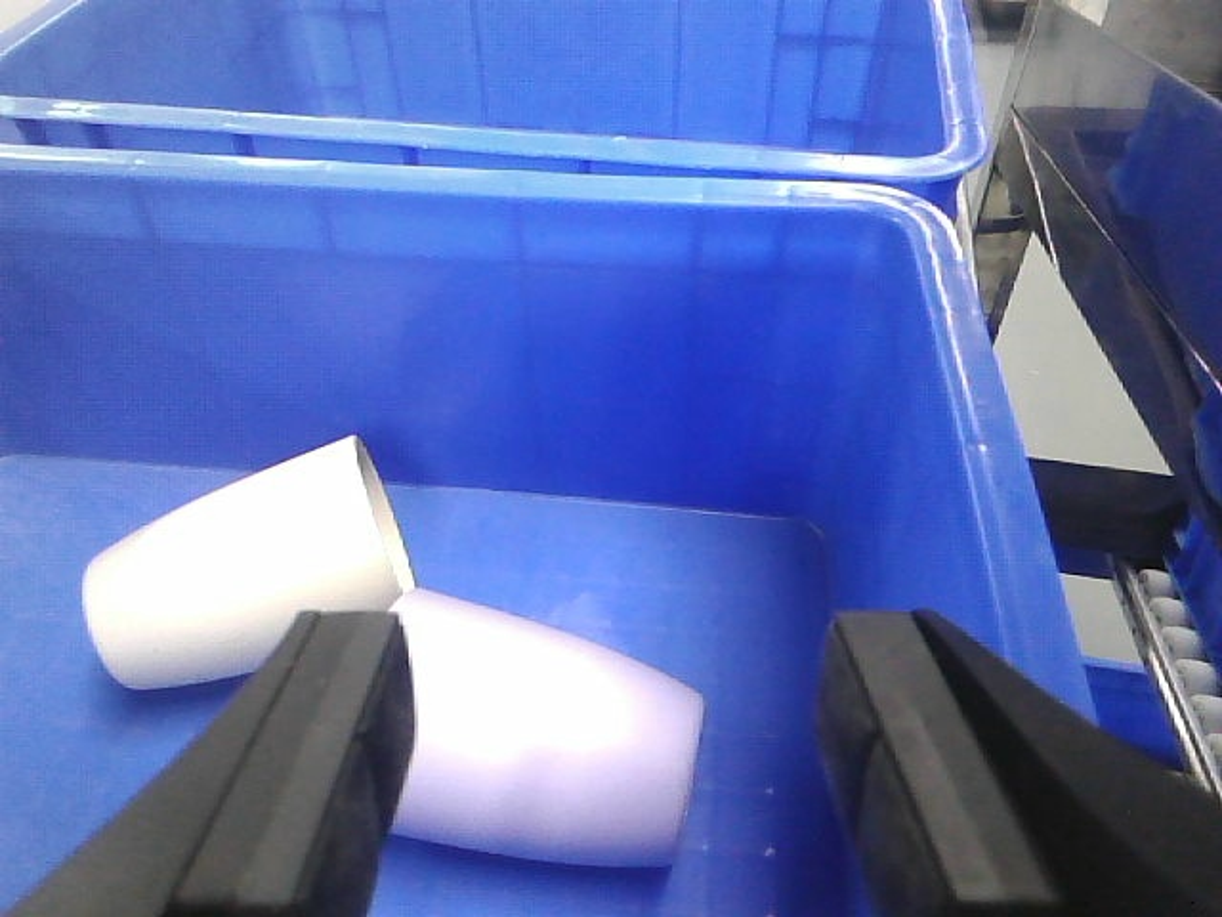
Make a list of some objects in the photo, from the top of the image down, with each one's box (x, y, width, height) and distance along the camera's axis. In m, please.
1. blue plastic bin: [0, 0, 985, 208]; 0.594 m
2. blue plastic bin: [0, 151, 1090, 766]; 0.387 m
3. white cup: [82, 436, 332, 252]; 0.326 m
4. blue plastic bin: [1170, 516, 52, 151]; 0.754 m
5. white cup: [393, 588, 310, 277]; 0.282 m

